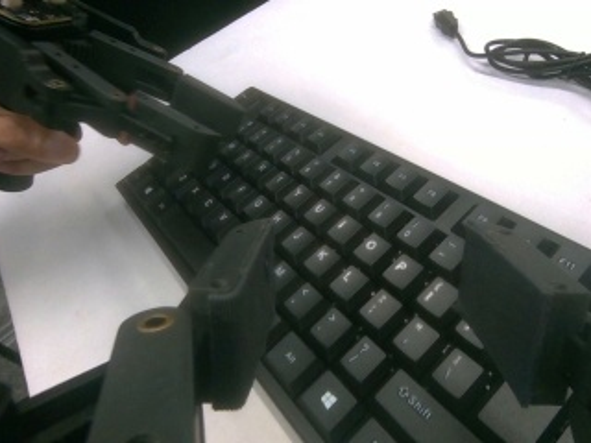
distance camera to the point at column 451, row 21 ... 12.4 in
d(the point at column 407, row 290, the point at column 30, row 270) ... 10.1 in
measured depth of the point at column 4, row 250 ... 12.4 in
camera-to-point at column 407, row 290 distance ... 6.4 in
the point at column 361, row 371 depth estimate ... 5.8 in
